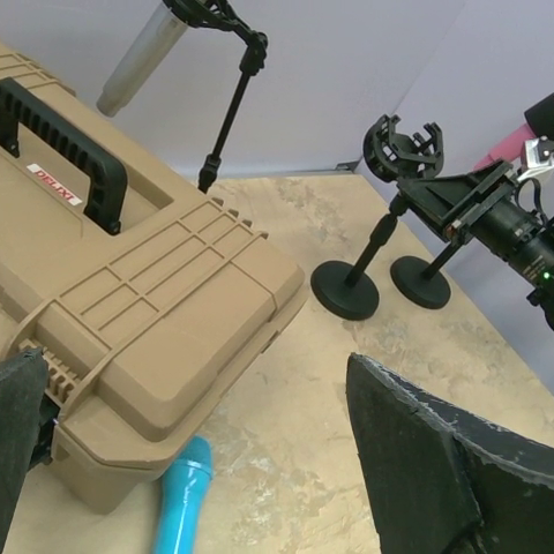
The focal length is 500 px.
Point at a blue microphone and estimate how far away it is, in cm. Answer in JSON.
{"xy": [186, 478], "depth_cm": 45.4}
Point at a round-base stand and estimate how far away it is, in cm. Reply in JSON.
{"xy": [428, 291], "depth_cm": 82.0}
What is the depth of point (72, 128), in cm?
36.4
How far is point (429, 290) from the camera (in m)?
0.825
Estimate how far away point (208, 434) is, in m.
0.535
